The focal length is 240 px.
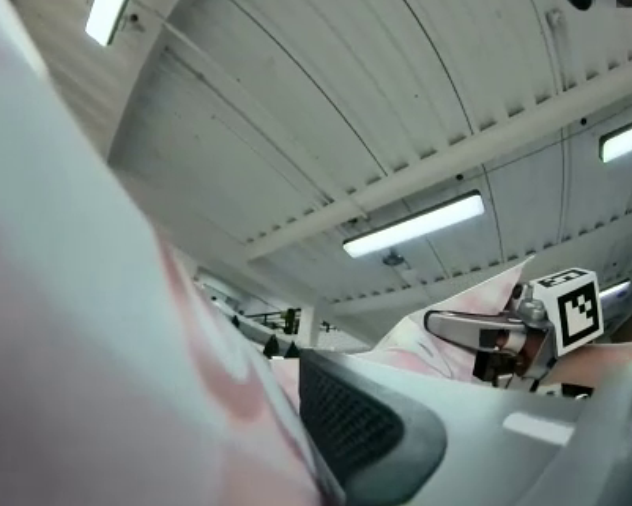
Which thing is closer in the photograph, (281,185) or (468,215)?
(468,215)

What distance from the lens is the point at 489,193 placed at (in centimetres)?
189.0

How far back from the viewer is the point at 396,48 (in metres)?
1.113

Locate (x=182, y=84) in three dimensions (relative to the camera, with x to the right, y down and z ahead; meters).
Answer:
(-0.933, -1.226, 1.309)

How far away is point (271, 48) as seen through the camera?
114.9 centimetres

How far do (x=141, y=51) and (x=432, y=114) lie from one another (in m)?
1.948

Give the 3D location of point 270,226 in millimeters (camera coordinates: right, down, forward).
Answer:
(-499, -296, 2568)

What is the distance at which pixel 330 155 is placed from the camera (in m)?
1.789

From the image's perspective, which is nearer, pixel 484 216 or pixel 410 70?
pixel 410 70

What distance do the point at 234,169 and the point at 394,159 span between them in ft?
4.454

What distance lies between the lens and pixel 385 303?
11.590 ft

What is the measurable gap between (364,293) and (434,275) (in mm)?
1060

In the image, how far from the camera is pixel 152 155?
1.835 m

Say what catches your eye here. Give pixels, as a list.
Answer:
- cloth (8, 317)

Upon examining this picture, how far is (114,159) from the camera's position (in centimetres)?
178.6

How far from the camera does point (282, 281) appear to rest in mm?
3323

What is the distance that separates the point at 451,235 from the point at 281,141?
195.4 centimetres

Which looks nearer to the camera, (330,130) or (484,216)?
(330,130)
